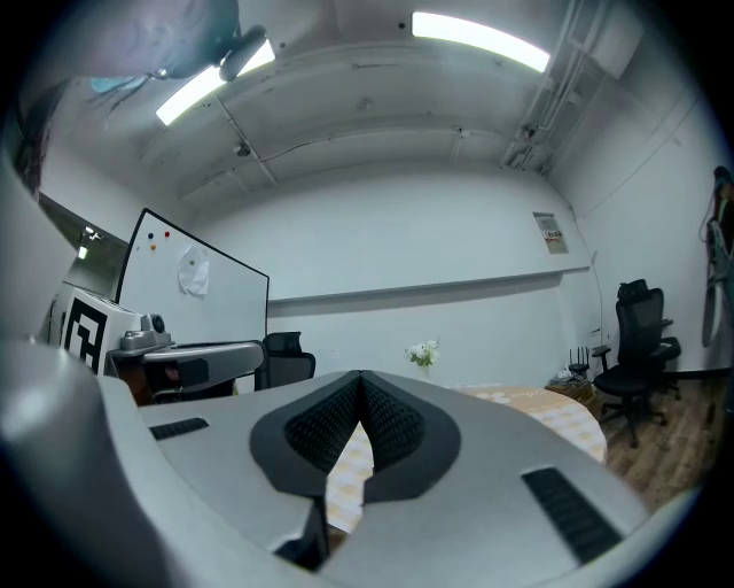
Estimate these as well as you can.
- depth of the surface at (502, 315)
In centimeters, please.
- around 139.8 cm
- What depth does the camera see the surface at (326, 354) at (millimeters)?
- around 1486 mm
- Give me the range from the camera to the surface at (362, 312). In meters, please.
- around 1.552 m
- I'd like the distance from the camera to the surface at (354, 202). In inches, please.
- around 67.1 in
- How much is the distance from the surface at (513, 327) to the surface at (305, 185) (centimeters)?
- around 276.3 cm
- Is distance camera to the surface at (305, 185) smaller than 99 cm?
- no
